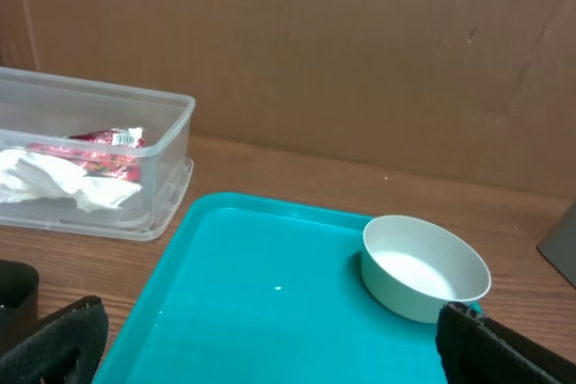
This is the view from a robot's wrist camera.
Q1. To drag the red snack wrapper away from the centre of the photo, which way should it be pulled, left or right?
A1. left

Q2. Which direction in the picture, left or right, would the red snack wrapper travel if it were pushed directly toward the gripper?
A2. right

